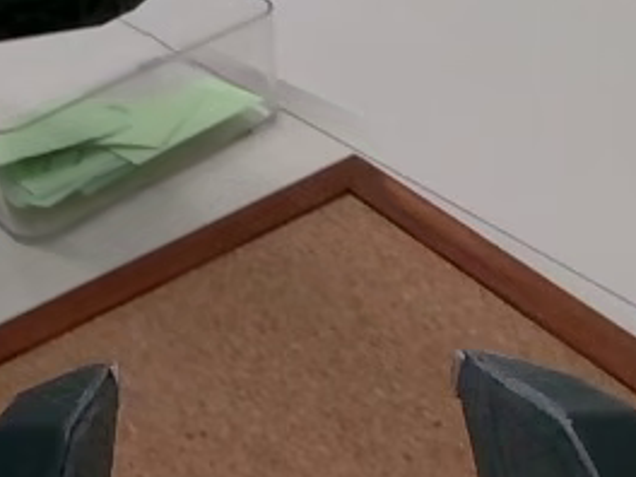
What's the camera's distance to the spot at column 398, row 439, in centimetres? 28.4 centimeters
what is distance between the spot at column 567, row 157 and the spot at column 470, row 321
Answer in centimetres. 12.6 centimeters
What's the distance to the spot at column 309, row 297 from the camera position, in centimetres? 33.7 centimeters
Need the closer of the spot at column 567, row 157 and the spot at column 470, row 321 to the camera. The spot at column 470, row 321
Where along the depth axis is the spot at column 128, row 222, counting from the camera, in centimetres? 39.5 centimeters
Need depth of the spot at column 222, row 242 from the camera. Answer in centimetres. 36.2 centimeters
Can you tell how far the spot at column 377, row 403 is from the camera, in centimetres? 29.6 centimeters
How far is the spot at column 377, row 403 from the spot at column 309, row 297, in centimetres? 5.5 centimeters
